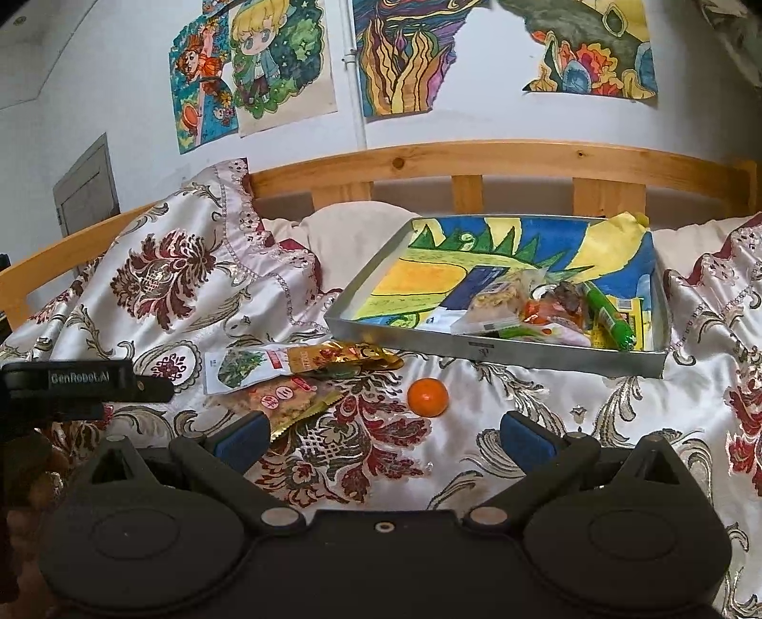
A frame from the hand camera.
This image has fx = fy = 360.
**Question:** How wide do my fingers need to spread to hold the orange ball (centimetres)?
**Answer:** Around 3.5 cm, I'd say.

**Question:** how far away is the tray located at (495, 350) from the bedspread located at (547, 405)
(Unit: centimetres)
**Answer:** I'd say 6.9 cm.

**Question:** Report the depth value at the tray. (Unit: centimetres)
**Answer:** Approximately 30.2 cm.

